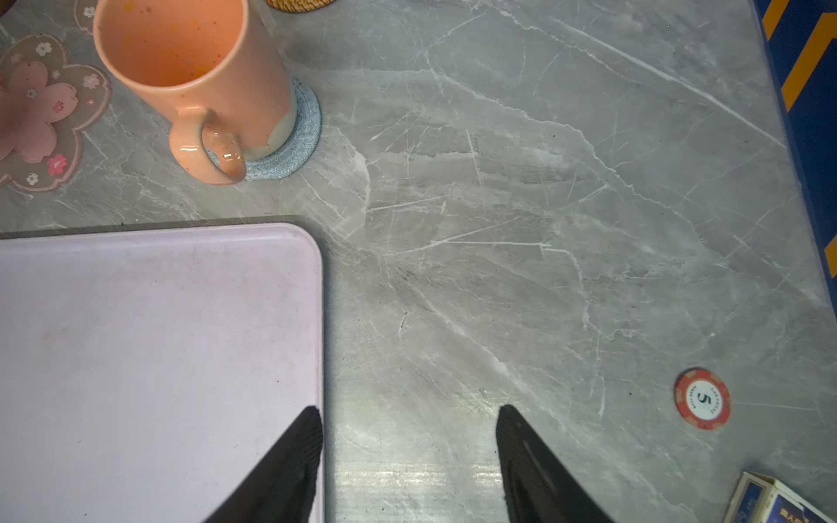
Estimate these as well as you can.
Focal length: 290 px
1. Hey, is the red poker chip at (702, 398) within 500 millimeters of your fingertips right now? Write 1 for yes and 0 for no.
1
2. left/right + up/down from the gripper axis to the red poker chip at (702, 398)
right: 223 millimeters, then down: 103 millimeters
